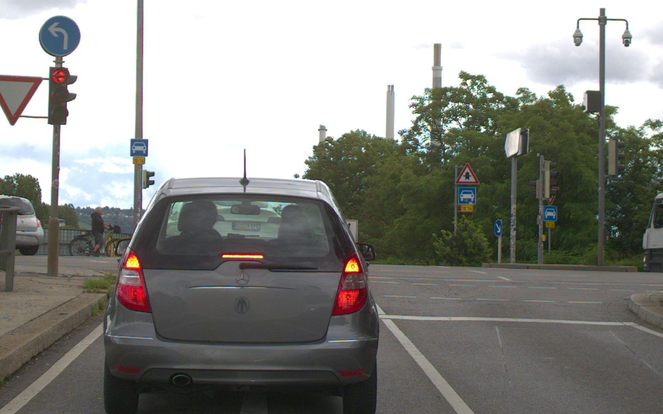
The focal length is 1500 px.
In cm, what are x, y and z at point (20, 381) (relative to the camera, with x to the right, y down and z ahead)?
(-232, 130, 1115)

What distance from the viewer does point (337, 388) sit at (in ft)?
29.6

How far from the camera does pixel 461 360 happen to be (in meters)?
13.7

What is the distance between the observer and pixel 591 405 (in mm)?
10989

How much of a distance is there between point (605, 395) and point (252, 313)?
11.8 feet

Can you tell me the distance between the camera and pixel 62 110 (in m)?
22.0

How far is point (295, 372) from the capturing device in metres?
8.94

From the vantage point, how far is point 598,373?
42.1 feet

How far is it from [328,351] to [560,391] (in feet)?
10.4

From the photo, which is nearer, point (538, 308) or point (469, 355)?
point (469, 355)

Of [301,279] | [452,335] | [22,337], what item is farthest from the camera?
[452,335]

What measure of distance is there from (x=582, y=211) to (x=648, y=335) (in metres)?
48.6

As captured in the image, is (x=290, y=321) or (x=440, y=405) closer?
(x=290, y=321)

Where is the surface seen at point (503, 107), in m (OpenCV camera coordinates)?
(9.06, -5.20, 79.20)

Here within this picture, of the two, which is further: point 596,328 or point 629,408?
point 596,328

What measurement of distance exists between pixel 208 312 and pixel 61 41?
14122mm

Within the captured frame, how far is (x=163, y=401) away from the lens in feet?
30.8

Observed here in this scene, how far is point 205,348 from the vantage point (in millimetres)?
9015

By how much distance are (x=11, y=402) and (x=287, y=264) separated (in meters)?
2.24

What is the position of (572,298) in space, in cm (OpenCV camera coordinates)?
(378, 142, 2362)

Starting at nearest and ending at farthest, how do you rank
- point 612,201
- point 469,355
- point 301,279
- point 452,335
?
point 301,279 < point 469,355 < point 452,335 < point 612,201

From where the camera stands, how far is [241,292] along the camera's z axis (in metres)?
9.02

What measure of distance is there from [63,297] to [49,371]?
583 centimetres
